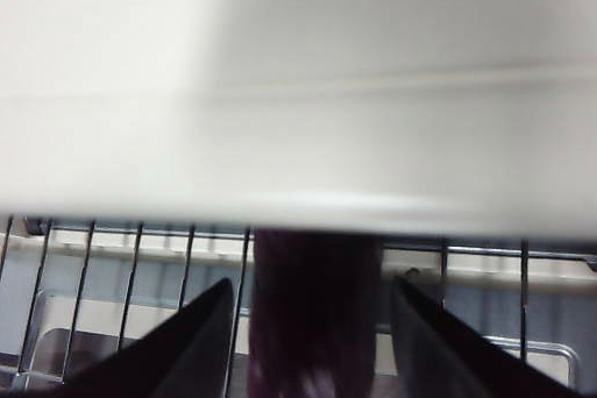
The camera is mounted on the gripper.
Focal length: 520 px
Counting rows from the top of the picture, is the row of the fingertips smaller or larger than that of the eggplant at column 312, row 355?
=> Smaller.
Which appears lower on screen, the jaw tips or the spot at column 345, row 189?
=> The jaw tips.
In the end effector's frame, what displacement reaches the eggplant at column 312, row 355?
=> Left by 0.1 centimeters, down by 1.1 centimeters and back by 1.1 centimeters.
